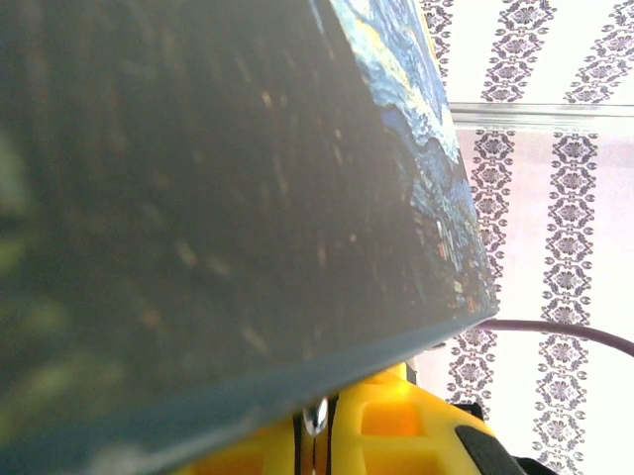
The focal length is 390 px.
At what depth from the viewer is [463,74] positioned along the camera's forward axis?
0.675m

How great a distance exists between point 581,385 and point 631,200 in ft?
1.055

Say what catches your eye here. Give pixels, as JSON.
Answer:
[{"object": "metal glint", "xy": [315, 416]}]

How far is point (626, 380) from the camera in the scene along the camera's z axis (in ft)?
1.938

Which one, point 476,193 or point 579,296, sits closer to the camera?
point 579,296

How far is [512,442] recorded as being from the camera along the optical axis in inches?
23.96

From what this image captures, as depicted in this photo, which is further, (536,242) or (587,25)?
(536,242)

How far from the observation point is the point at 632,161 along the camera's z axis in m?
0.664

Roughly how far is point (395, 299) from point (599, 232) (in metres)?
0.748

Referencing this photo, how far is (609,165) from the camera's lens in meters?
0.673

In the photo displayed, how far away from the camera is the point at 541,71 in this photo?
631 millimetres

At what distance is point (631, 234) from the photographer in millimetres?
638

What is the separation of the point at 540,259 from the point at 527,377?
0.652 feet

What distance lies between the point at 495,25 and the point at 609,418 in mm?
612

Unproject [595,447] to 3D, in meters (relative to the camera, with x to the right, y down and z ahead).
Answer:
(0.429, 0.311, 0.579)

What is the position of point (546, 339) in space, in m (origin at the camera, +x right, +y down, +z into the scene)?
(0.387, 0.163, 0.633)

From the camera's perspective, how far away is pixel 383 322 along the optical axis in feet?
0.238

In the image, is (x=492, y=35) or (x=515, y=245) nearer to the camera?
(x=492, y=35)
